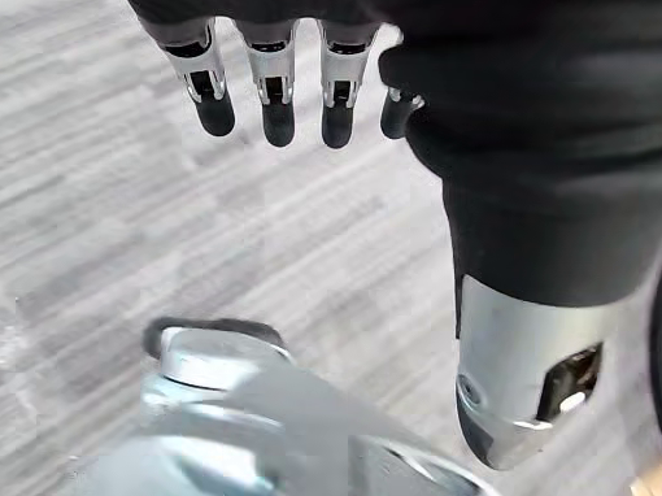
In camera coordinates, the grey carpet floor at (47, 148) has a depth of 530 mm.
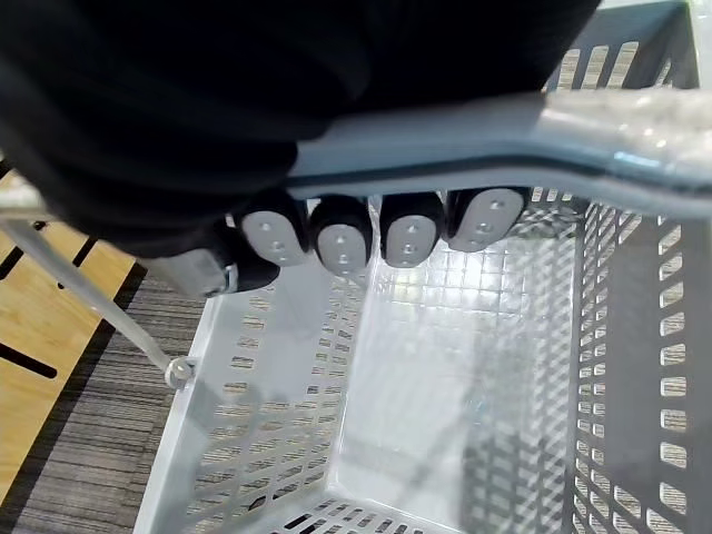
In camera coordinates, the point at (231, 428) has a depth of 211 mm.
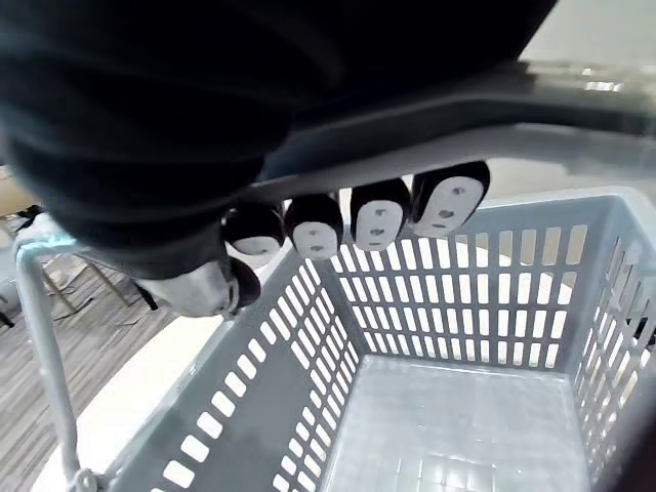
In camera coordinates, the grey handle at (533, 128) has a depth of 59 mm.
